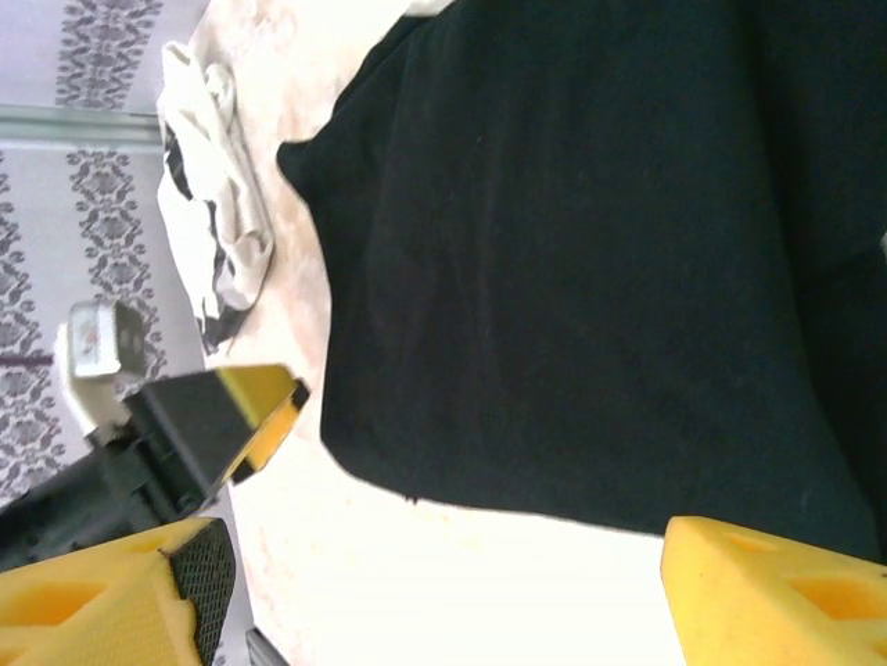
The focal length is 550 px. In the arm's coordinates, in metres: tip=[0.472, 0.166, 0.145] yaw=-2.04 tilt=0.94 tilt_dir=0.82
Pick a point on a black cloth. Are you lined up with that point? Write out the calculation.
Black cloth: at (602, 215)
Spot straight below the gripper: (746, 406)
Gap right in the image ≈ -0.058 m
Gap up in the image ≈ 0.055 m
Image right, in the arm's axes = (cos(yaw), sin(yaw)) = (cos(-2.04), sin(-2.04)) = (-0.452, -0.892)
Image up, in the arm's axes = (-sin(yaw), cos(yaw)) = (0.892, -0.452)
Move = gap right * image right + gap up * image up = -0.058 * (-0.452, -0.892) + 0.055 * (0.892, -0.452) = (0.075, 0.027) m
New position = tip + move = (0.472, 0.166) + (0.075, 0.027) = (0.547, 0.193) m
Length of the move = sqrt(0.075^2 + 0.027^2) = 0.080 m
Lined up (within 0.02 m)? 0.080 >= 0.02, so no
